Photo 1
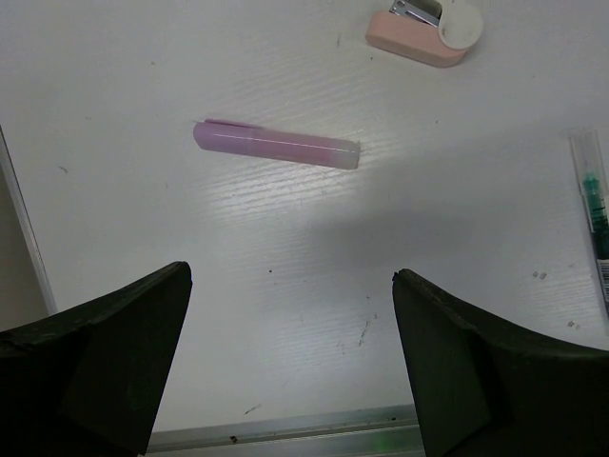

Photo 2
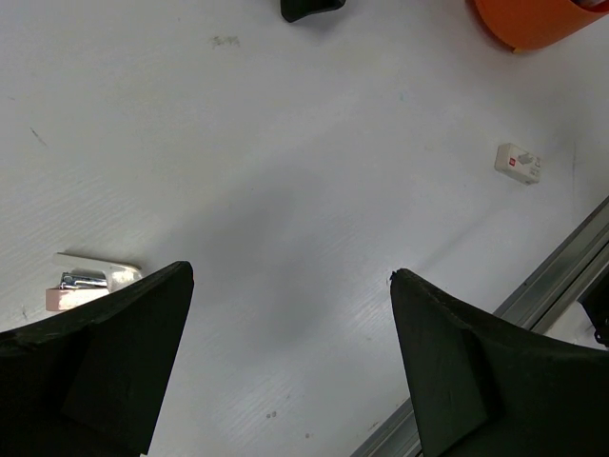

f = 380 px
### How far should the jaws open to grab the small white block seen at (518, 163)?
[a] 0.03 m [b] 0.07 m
a

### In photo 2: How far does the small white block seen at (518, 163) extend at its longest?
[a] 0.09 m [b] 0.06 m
b

